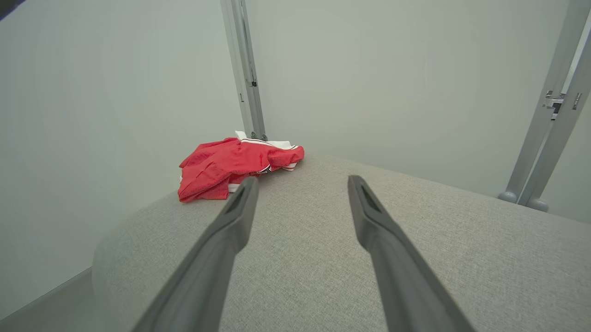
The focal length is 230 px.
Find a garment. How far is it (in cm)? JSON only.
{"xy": [231, 159], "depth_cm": 43.8}
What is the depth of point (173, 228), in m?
0.39
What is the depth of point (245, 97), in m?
1.02
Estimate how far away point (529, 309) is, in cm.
20.8
